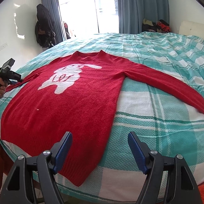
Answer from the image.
### how about point [177, 103], is it farther than 100 millimeters from the camera
Format: JSON
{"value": true}

### In this picture, how far from the camera is the red sweater located at [74, 101]? Answer in millimetres. A rough figure will do. Format: JSON
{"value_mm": 191}

### how far is the red sweater located at [74, 101] from point [137, 66] in real life
Answer in millimetres. A rough figure will do. Format: JSON
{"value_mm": 269}

### Checking: how far is the bed located at [168, 110] from my camera right now? Answer in millimetres. A rough figure will do. Format: JSON
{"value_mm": 170}

### Give the depth of point [48, 168] relative to the camera. Answer in millimetres. A rough figure will do. Format: JSON
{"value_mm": 49}

### Not the pixel distance, the real one: how far is point [59, 136] from the bed located at [168, 110]? Answer in millimetres. A rough figure will do. Format: JSON
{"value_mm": 219}

### How far does point [137, 66] lie from the point of view of this shot? Answer in millimetres. A rough figure will do. Format: JSON
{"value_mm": 326}

